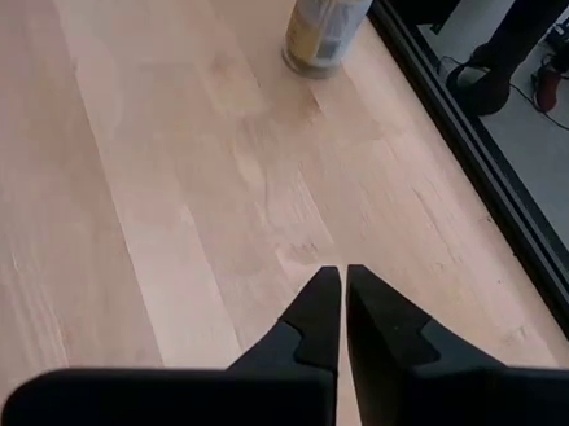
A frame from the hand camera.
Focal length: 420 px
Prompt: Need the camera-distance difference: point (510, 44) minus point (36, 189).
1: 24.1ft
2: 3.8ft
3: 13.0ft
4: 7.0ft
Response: 2

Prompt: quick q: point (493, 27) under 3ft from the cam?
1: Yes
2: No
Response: 2

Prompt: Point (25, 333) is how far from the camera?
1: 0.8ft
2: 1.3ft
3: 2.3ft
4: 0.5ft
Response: 1

